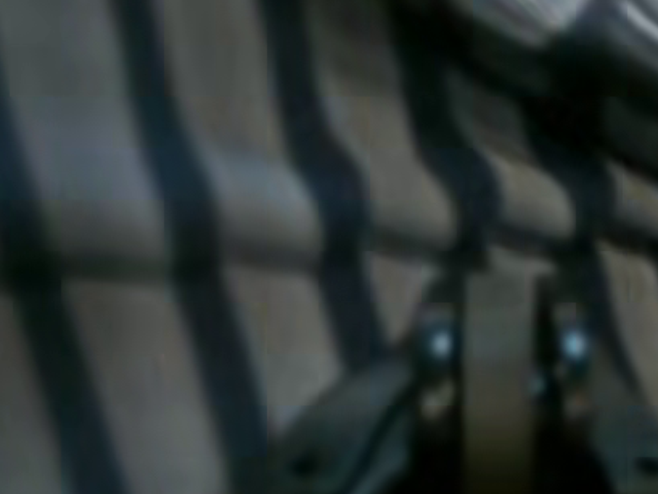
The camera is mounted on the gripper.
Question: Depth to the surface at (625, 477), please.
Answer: 76 millimeters

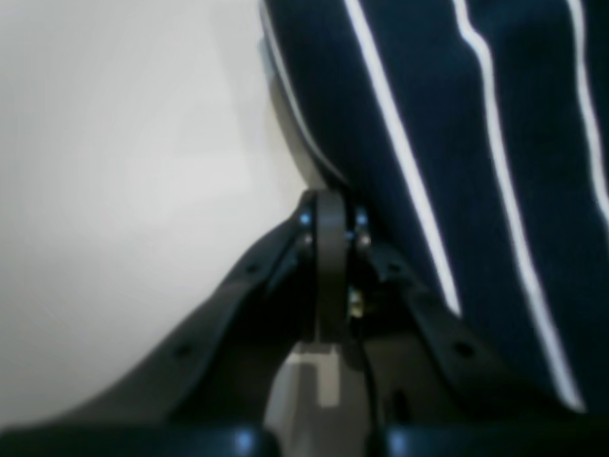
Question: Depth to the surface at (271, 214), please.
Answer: 126 millimeters

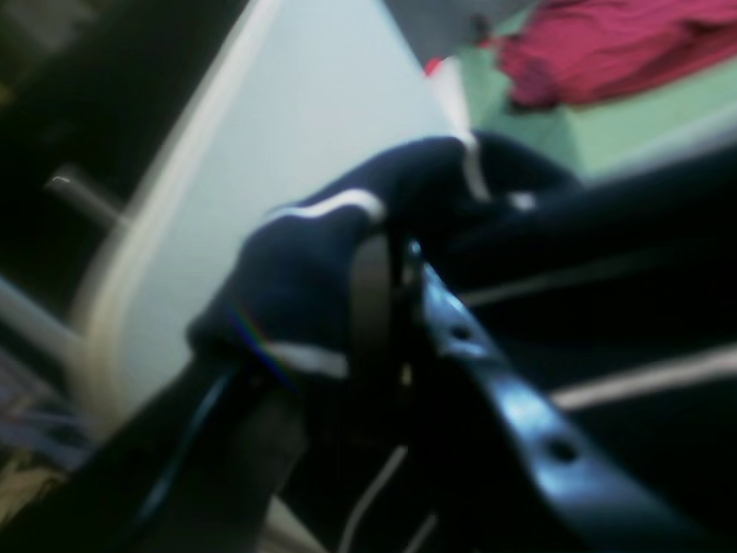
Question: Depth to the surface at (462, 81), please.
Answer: 1318 millimeters

